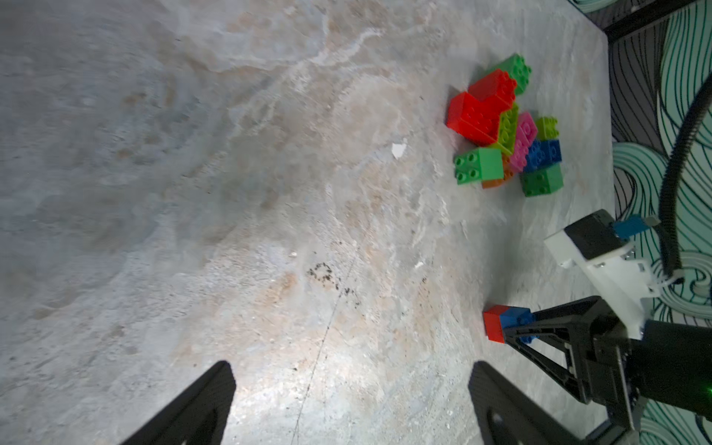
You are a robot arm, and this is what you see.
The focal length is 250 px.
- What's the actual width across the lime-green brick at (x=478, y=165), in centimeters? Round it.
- About 3 centimeters.
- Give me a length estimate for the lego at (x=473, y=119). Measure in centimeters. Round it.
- About 7 centimeters.
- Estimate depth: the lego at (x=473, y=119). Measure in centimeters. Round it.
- About 28 centimeters.
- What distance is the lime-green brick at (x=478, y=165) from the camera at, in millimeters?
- About 270 millimeters.
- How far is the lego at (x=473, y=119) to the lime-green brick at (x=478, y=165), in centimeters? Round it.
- About 5 centimeters.
